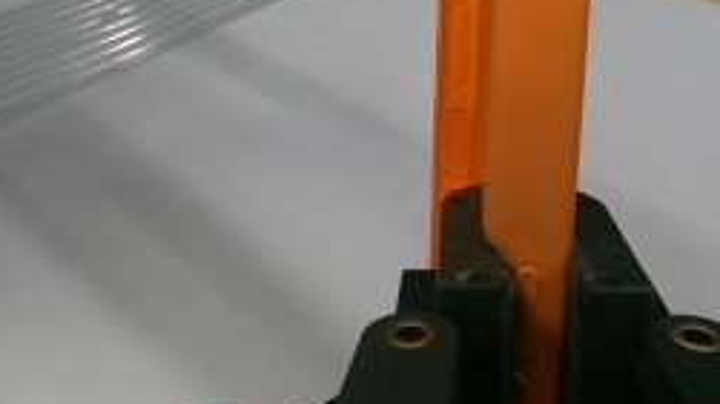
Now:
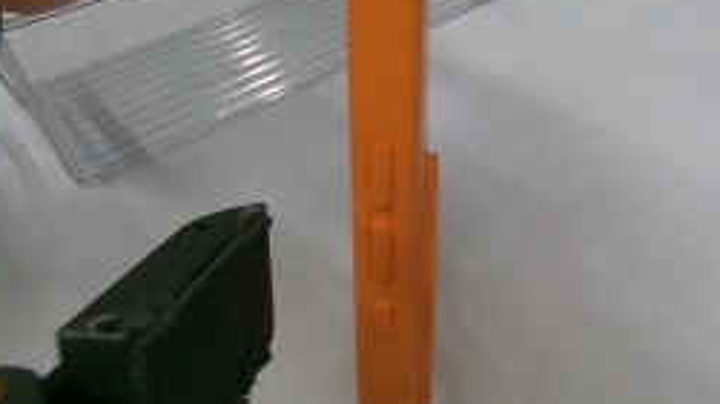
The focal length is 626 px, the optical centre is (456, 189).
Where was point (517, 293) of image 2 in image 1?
[323, 247]
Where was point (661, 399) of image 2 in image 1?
hidden
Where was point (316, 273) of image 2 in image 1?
[124, 244]
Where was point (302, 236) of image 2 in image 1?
[112, 210]
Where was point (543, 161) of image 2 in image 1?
[360, 126]
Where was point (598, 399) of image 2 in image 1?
hidden
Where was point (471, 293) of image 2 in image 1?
[278, 251]
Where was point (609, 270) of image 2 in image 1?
[412, 220]
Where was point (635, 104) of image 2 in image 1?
hidden
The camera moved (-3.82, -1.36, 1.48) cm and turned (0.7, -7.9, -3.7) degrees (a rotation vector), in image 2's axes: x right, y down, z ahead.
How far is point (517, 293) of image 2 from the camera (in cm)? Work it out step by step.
Match in image 1: (323, 247)
Lens distortion: small
Corrected for the turn = (323, 247) rotated by (-0.7, 7.9, 3.7) degrees = (407, 248)
Parallax in x = 407 - 517 = -110 px
Pixels from centre = 407 - 456 = -49 px
Depth = (focal length · move right - pixels from centre · move ahead) / parallax = (626 · (-3.82) - (-49) · 1.48) / (-110) = (-2391.32 - (-72.52)) / (-110) = -2318.8 / (-110) = 21.1 cm
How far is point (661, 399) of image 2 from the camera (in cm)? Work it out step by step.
Match in image 1: hidden, so can't triangulate
Estimated depth ≈ 18.1 cm
